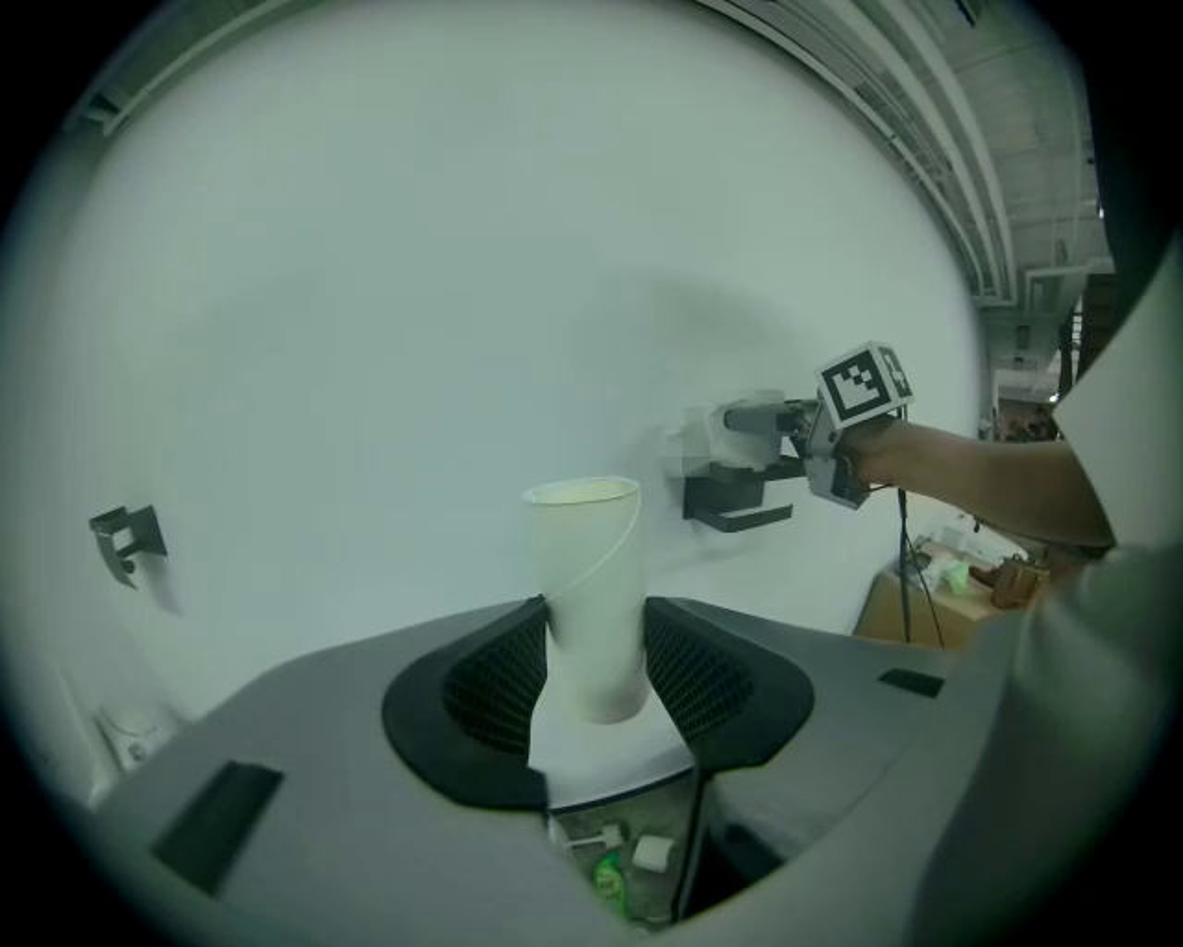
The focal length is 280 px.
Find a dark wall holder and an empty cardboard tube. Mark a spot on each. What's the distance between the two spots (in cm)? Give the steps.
Dark wall holder: at (736, 496), depth ≈ 42.3 cm
Empty cardboard tube: at (588, 594), depth ≈ 9.1 cm
Gap in the image plane ≈ 23.4 cm
Depth gap = 42.3 - 9.1 = 33.2 cm
Straight-line distance = √(gap in the image plane² + depth gap²) = √(23.4² + 33.2²) = 40.6 cm
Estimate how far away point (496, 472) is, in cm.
33.5
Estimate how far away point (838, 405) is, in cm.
21.2
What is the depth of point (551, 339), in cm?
32.0
